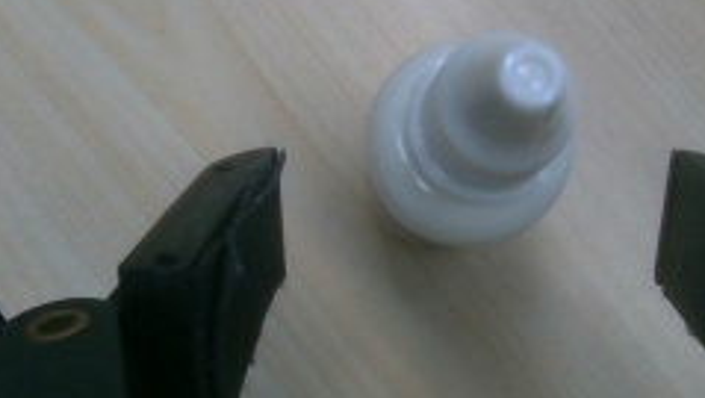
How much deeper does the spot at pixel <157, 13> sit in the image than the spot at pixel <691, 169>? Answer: 5.4 centimetres
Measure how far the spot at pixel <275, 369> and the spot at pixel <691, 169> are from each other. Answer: 9.0 centimetres
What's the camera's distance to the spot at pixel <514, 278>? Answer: 13.7 centimetres
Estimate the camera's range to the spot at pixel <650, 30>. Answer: 13.9 centimetres
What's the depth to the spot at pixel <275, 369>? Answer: 13.7 centimetres
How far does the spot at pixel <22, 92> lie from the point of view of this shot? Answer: 14.2 centimetres
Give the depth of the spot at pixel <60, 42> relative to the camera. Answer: 14.2 centimetres
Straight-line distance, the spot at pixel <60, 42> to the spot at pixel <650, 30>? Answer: 13.1 centimetres
